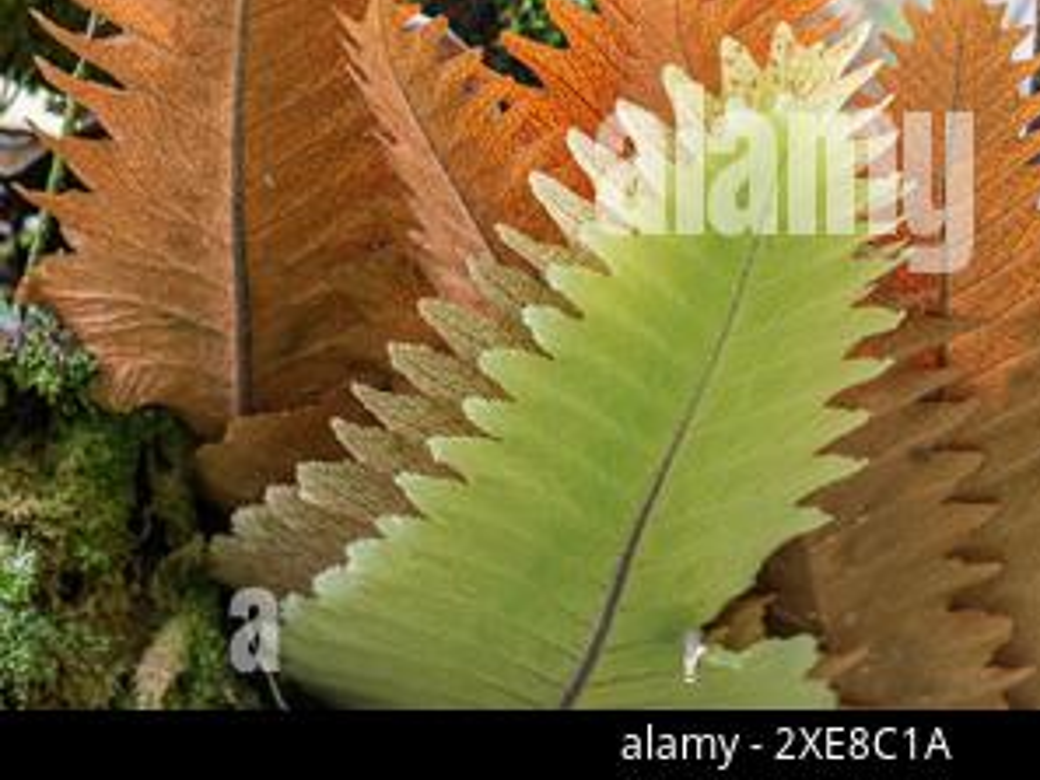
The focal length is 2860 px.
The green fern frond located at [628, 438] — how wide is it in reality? 17.1 centimetres
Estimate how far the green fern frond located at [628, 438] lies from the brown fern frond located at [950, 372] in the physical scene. 13.3 centimetres
